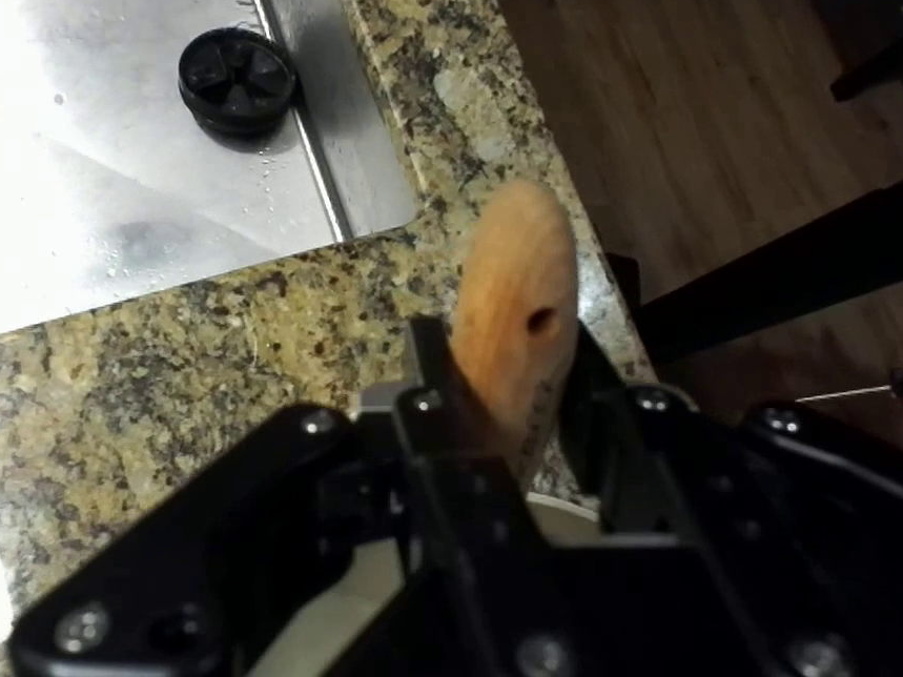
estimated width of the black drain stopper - 85 mm.
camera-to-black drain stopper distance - 565 mm.
